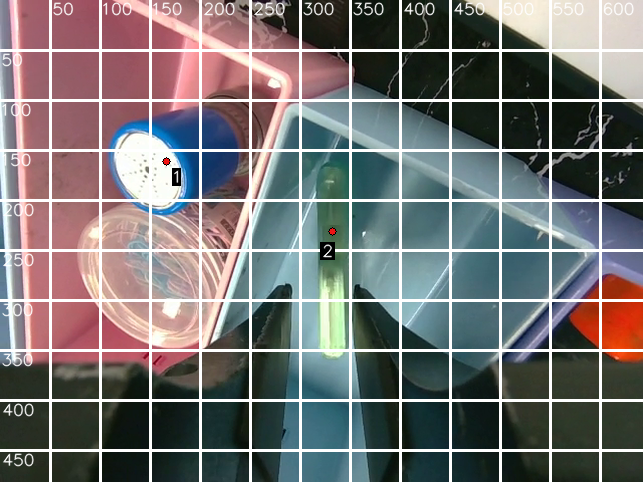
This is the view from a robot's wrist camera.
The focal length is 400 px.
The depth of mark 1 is four inches.
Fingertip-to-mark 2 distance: one inch.
